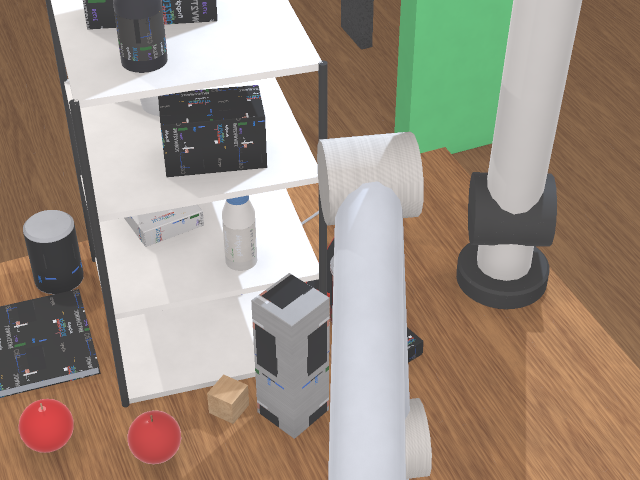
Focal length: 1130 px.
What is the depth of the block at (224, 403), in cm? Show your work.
Real size ≈ 5.5 cm
Edges: (219, 417), (236, 380)
Apparent size = √((236 − 219)² + (417 − 380)²) = 41 px
Depth = focal length × real size / apparent size = 1130 × 5.5 / 41 = 151.6 cm
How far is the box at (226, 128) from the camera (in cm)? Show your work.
Real size ≈ 12.3 cm
Edges: (162, 135), (265, 125)
Apparent size = √((265 − 162)² + (135 − 125)²) = 103 px
Depth = focal length × real size / apparent size = 1130 × 12.3 / 103 = 134.9 cm
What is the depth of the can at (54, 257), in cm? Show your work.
Real size ≈ 12.2 cm
Edges: (45, 211), (62, 291)
Apparent size = √((62 − 45)² + (291 − 211)²) = 82 px
Depth = focal length × real size / apparent size = 1130 × 12.2 / 82 = 168.1 cm
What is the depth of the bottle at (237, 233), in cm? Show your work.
Real size ≈ 4.1 cm
Edges: (223, 234), (255, 232)
Apparent size = √((255 − 223)² + (234 − 232)²) = 32 px
Depth = focal length × real size / apparent size = 1130 × 4.1 / 32 = 144.8 cm
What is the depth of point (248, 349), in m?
1.589
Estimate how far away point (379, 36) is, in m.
3.796
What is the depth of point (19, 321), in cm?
162.5
